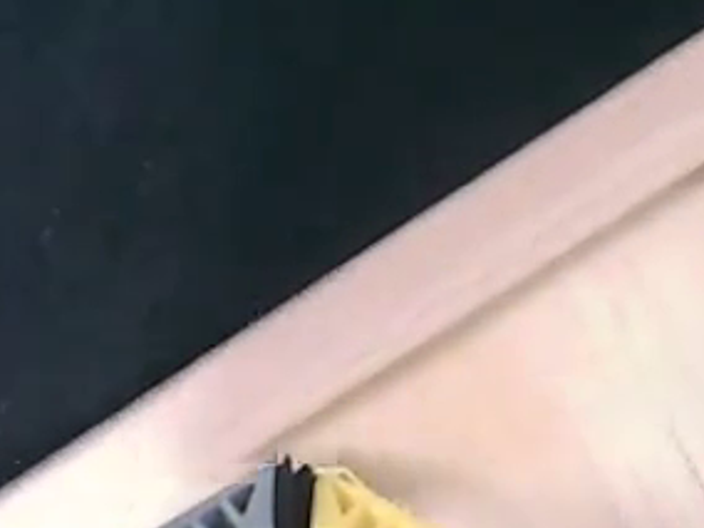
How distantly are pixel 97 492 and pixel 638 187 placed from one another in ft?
0.23

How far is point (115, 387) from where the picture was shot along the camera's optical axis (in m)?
0.13

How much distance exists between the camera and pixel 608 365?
128 millimetres

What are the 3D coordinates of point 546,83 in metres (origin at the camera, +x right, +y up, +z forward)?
(0.021, 0.020, 0.124)

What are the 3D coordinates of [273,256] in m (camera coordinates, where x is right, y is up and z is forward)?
(-0.009, 0.001, 0.129)

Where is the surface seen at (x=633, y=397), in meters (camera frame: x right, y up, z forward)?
(0.032, -0.015, 0.128)

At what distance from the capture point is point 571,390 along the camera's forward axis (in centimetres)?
12.8

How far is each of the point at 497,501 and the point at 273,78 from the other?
55mm

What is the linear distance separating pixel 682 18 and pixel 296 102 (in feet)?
0.14

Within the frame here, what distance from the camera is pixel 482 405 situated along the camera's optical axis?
0.13 metres

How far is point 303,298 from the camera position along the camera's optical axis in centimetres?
12.6

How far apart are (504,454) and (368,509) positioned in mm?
22

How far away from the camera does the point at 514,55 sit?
123 mm

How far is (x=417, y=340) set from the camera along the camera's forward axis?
12.6cm

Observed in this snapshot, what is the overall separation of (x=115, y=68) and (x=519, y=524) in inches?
2.75

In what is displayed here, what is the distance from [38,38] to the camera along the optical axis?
126mm

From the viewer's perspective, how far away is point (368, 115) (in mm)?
126

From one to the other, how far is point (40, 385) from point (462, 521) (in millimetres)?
52
